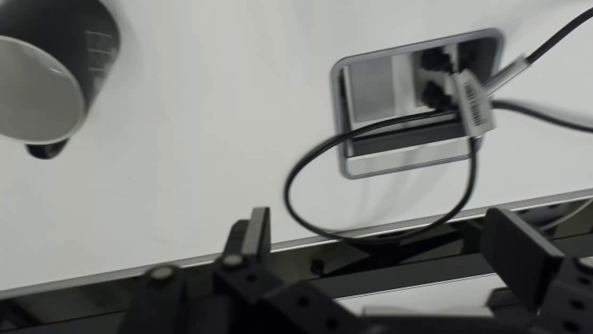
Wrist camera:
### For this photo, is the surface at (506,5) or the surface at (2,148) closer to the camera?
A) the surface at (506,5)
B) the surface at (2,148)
A

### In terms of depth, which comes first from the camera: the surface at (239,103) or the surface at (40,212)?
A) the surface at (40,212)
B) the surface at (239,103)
B

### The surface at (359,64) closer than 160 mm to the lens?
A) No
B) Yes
A

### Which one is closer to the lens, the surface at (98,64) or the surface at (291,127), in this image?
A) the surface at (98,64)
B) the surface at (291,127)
A

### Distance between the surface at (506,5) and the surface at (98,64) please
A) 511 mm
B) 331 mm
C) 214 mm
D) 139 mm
B

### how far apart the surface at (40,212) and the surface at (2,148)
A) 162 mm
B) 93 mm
B

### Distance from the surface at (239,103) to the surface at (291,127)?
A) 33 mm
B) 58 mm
B

